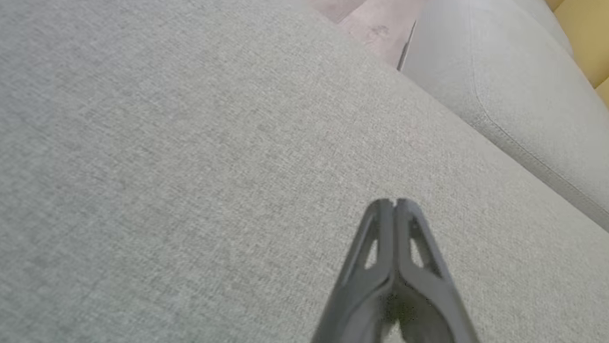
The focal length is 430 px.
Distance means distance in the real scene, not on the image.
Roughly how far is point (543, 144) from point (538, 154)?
0.022 m

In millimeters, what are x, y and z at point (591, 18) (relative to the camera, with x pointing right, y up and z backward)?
(1321, 718, -1776)

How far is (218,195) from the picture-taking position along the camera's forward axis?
182 mm

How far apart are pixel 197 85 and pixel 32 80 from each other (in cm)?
6.5

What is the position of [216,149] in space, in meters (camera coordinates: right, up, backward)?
(-0.037, 0.010, -0.199)

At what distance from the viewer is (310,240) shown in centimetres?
18.8

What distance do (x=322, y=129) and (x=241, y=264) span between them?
0.343 feet

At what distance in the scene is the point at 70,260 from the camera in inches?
5.66

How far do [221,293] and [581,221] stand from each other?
14.60 inches

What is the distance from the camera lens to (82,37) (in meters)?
0.210

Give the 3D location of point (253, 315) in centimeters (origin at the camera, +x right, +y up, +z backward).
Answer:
(-1.7, -5.1, -15.6)

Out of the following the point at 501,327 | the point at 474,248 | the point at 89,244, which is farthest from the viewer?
the point at 474,248

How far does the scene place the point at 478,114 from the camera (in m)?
0.578

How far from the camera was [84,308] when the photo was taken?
13.7 centimetres

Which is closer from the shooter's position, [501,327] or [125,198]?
[125,198]

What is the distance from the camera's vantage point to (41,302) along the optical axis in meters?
0.133

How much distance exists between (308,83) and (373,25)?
1343 mm

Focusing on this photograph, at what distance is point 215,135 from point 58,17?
3.44 inches

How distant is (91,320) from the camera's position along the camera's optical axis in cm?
13.5

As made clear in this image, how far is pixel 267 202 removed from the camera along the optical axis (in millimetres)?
191

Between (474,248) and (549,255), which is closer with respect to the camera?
(474,248)

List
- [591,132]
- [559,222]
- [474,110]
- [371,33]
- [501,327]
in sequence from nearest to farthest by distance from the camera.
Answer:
[501,327] < [559,222] < [474,110] < [591,132] < [371,33]

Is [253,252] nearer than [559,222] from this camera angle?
Yes
